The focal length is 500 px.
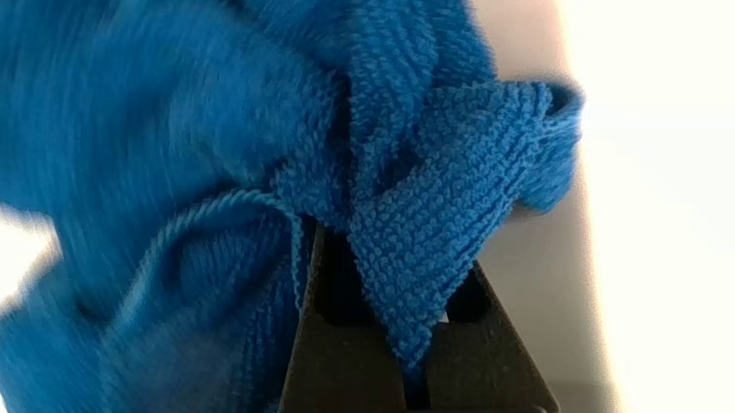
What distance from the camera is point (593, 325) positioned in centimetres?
17.1

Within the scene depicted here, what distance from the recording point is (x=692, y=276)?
0.598 ft

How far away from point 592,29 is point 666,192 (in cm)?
6.4

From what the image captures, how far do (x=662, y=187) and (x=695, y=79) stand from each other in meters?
0.044

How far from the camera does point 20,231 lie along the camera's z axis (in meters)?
0.173

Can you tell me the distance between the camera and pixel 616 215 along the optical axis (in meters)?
0.177

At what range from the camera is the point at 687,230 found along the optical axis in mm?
184

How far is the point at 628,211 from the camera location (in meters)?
0.179

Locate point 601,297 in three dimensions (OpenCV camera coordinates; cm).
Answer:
(7.8, 3.0, 17.3)

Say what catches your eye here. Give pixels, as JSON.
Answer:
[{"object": "towel", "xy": [388, 161]}]

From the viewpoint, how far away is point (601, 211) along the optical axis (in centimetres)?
17.6

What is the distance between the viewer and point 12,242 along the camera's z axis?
0.565 ft

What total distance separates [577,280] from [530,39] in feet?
0.276

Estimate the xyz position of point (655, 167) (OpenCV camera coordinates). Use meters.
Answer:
(0.103, -0.014, 0.183)

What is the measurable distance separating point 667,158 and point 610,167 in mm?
25
